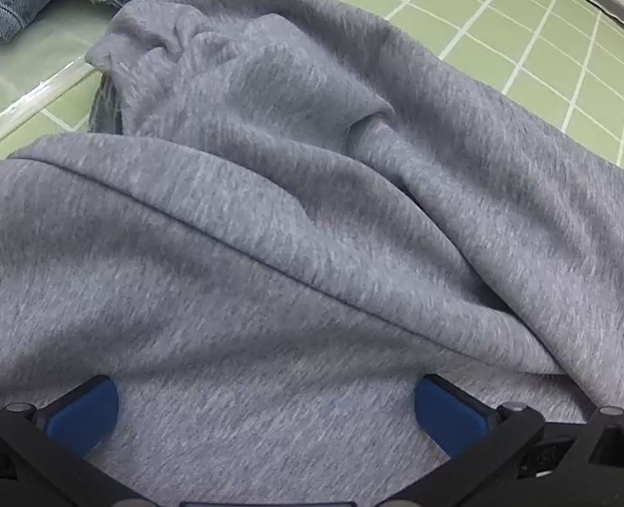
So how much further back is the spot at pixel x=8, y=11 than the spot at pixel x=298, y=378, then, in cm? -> I'd say 6.0 centimetres.
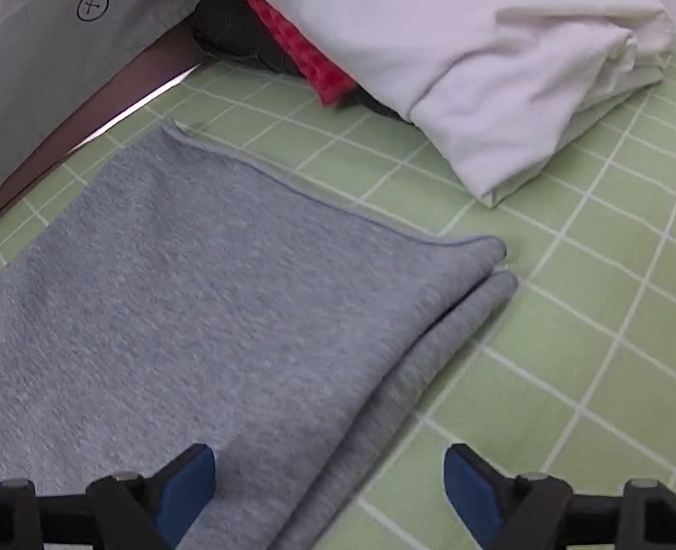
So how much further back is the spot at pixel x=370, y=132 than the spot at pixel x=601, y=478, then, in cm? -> I'd say 14.4 centimetres.
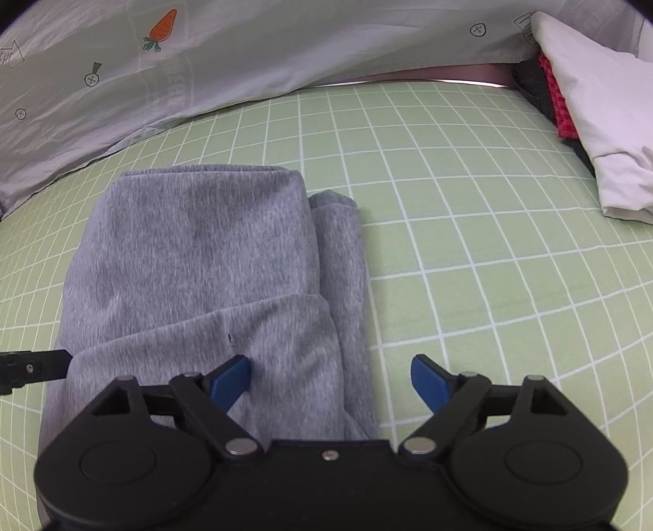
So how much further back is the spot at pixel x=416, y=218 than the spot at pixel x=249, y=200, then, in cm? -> I'd say 5.1 centimetres.
